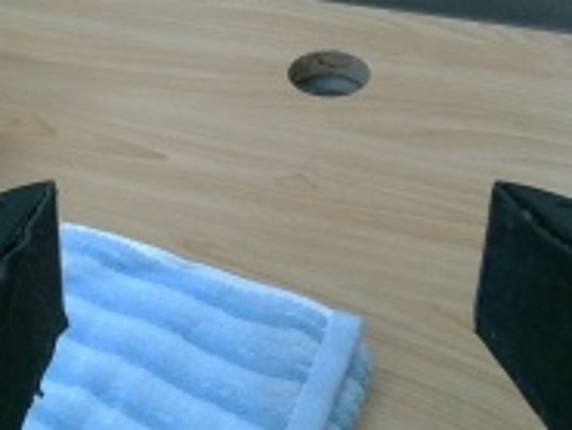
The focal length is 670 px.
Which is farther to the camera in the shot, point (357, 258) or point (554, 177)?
point (554, 177)

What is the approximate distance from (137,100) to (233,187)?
9.8cm

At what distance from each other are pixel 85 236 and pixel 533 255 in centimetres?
23.1

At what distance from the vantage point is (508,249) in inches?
3.70

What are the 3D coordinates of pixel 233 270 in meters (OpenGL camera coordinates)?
(-0.025, -0.025, -0.306)

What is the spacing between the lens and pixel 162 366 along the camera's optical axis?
0.254 meters

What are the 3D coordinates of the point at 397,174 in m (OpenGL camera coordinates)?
(0.055, 0.021, -0.349)

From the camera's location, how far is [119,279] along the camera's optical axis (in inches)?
10.98

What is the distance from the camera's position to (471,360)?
10.85 inches

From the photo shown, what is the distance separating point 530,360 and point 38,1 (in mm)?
485

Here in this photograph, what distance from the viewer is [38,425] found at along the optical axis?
23.1cm

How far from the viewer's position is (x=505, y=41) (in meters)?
0.435

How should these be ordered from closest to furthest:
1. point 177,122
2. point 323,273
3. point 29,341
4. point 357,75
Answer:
point 29,341, point 323,273, point 177,122, point 357,75

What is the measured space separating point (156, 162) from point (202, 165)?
0.085ft

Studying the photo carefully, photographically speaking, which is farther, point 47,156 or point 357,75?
point 357,75

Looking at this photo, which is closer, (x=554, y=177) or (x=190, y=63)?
(x=554, y=177)

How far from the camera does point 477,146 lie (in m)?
0.364

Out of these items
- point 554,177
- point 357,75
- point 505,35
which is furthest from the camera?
point 505,35

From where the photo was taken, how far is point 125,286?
0.277 meters

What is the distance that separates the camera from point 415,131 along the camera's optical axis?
1.227 feet

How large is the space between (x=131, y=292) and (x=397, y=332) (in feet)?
0.362

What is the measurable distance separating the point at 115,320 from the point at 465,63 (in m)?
0.270

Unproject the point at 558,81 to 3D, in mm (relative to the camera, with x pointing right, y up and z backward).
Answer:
(156, 78, -405)
